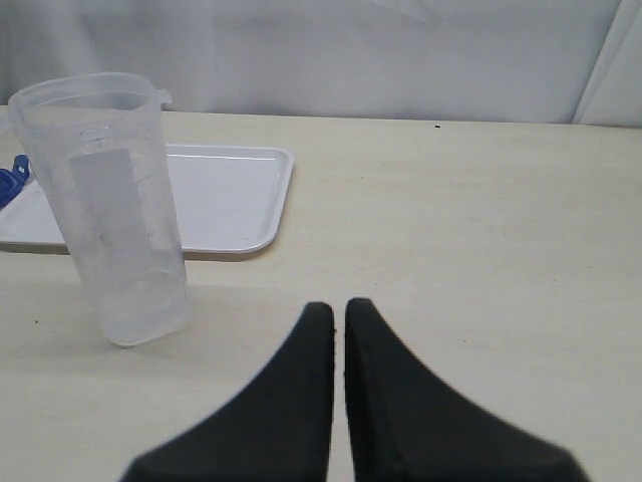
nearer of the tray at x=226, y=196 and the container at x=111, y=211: the container
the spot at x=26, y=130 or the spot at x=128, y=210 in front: the spot at x=26, y=130
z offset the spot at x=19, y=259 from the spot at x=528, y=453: 37 cm
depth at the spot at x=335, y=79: 68 cm
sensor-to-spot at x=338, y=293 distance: 40 cm
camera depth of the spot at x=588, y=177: 57 cm
